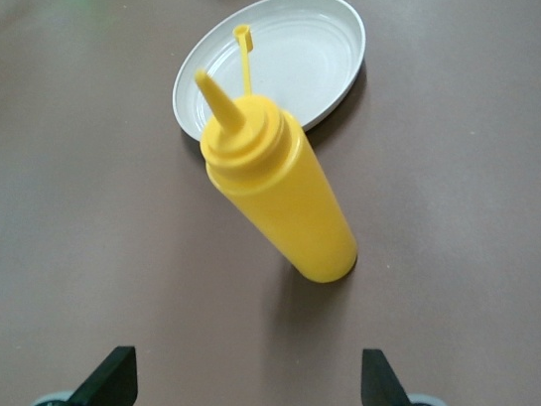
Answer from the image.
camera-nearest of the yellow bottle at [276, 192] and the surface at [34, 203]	the yellow bottle at [276, 192]
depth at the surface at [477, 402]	209 mm
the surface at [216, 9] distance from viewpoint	500 mm
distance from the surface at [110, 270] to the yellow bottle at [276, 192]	248 mm
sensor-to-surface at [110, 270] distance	355 mm
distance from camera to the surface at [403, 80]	336 mm
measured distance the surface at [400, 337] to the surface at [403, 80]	218 mm
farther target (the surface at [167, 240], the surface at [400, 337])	the surface at [167, 240]
